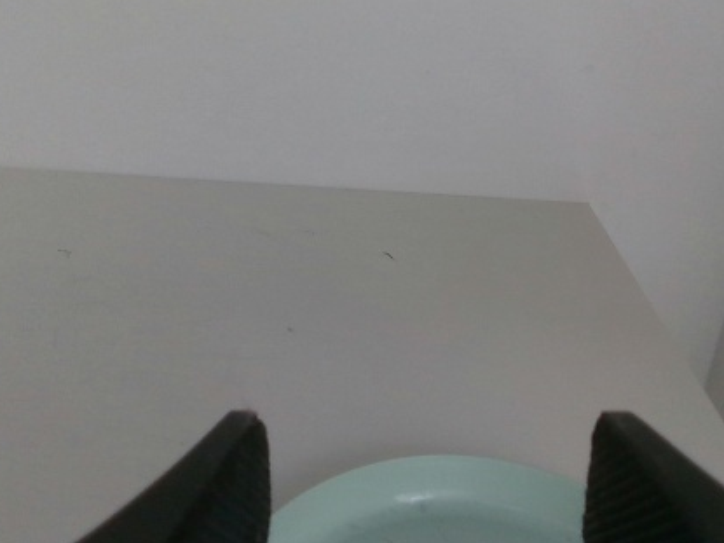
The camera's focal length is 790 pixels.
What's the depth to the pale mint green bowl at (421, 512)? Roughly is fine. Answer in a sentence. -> Its depth is about 33 cm.
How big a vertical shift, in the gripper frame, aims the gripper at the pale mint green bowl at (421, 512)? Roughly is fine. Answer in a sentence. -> The pale mint green bowl at (421, 512) is 14 cm down.
